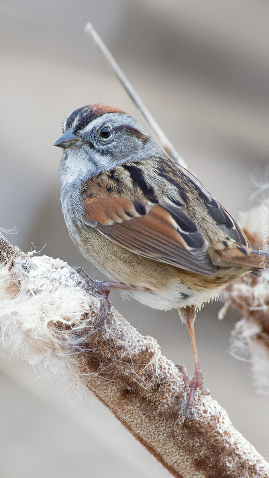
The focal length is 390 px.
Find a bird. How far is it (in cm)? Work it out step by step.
Position in the image: (147, 220)
Endpoints: (73, 113), (207, 392)
Span in pixels = sqrt((207 - 73)^2 + (392 - 113)^2) = 310 px
True span ≈ 10.3 cm
Depth = focal length * true span / span in pixels = 390 * 10.3 / 310 = 13.0 cm
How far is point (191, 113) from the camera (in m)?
0.17
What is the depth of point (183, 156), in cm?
16.3
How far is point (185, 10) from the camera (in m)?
0.16
